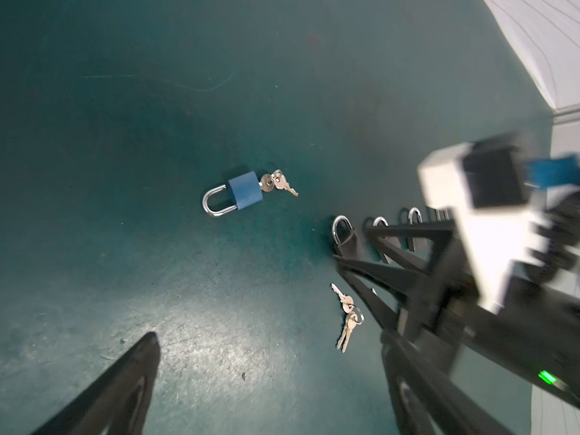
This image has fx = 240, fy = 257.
With respect to the gripper, is the key near 282,185 located on the left or on the right?
Answer: right
With respect to the gripper, is the blue padlock located on the left or on the right?
Answer: left
How far is the blue padlock in front of your fingers, counting only the direction they point? [cm] Digits only.
Answer: 12.5
What is the projected distance from the fingertips to the key near 282,185 along the approach direction? [cm] Digits only.
Answer: 15.0
